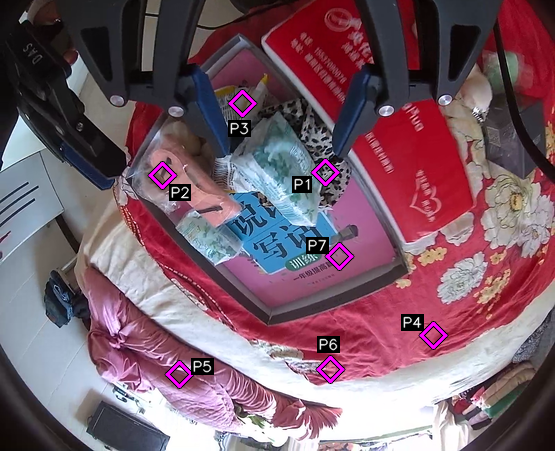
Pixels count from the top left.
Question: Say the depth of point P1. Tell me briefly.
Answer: 19.0 centimetres.

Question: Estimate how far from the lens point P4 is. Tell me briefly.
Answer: About 30.3 centimetres.

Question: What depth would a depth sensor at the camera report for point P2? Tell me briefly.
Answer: 17.5 centimetres from the camera.

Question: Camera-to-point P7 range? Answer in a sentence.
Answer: It's 24.7 centimetres away.

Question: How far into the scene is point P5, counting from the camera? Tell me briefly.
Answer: Estimated at 48.8 centimetres.

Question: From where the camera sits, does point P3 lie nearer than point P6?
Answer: Yes

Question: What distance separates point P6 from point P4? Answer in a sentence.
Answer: I'd say 26.1 centimetres.

